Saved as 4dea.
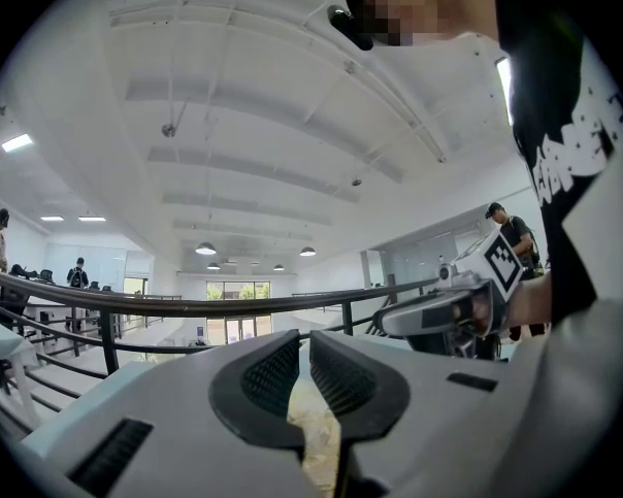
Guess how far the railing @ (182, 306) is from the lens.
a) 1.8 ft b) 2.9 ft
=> a)
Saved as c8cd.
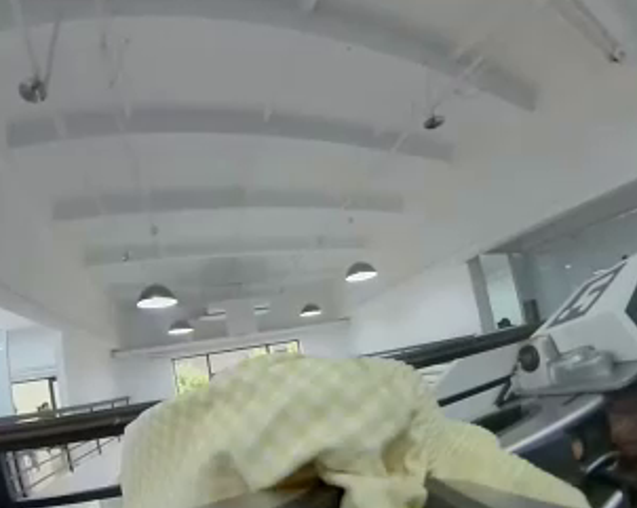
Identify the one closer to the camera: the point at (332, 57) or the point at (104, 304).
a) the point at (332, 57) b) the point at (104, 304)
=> a)
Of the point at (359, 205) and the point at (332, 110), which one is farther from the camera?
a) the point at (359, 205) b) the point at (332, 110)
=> a)
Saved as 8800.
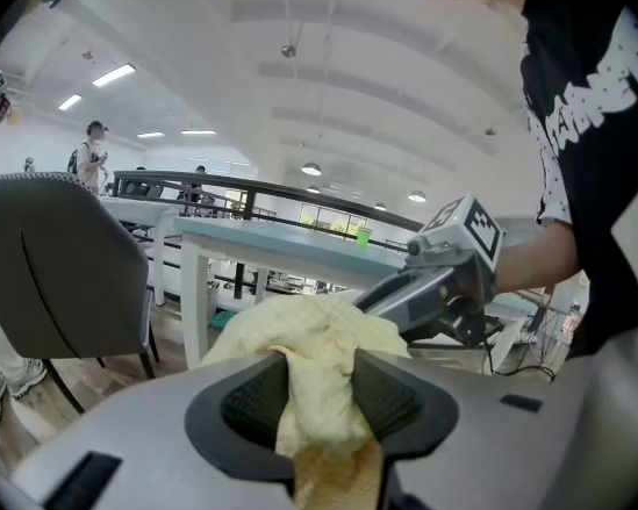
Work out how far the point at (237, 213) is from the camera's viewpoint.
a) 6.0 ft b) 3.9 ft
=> b)
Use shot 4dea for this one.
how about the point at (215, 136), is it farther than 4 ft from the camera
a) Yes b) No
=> a)
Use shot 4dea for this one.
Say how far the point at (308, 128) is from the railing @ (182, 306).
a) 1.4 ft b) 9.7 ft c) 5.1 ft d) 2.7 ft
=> b)
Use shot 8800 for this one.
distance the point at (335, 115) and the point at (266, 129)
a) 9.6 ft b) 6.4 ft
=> b)
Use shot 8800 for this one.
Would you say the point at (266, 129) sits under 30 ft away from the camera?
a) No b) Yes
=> b)
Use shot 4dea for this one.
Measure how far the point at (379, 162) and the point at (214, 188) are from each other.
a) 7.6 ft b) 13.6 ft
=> b)
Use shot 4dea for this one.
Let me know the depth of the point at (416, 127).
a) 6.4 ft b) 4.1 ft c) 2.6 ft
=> a)
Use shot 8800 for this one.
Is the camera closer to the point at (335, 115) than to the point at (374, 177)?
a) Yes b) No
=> a)
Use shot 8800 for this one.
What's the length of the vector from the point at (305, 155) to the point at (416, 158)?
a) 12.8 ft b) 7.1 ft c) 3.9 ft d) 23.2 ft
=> a)
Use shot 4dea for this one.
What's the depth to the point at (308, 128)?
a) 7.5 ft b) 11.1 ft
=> a)
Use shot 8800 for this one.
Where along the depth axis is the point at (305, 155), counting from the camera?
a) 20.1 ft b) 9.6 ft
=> a)
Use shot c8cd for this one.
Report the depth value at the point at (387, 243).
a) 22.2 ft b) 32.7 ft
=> a)
